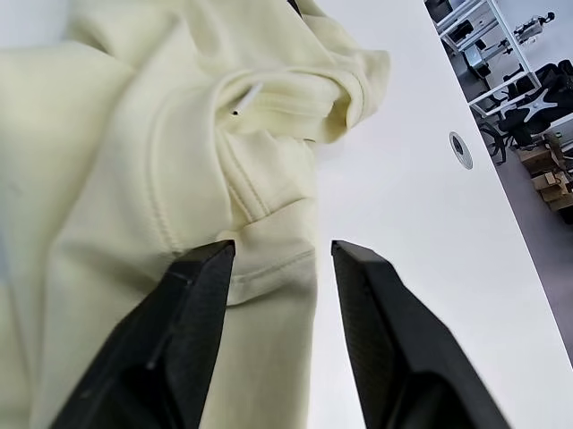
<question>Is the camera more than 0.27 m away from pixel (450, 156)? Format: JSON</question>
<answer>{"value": true}</answer>
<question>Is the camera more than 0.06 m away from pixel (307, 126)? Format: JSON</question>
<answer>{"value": true}</answer>
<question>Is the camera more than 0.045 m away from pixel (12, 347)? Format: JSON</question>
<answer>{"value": true}</answer>
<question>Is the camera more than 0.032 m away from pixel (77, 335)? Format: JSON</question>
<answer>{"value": true}</answer>
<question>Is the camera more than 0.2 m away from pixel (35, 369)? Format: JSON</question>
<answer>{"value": false}</answer>
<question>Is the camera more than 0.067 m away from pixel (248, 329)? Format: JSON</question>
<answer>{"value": true}</answer>
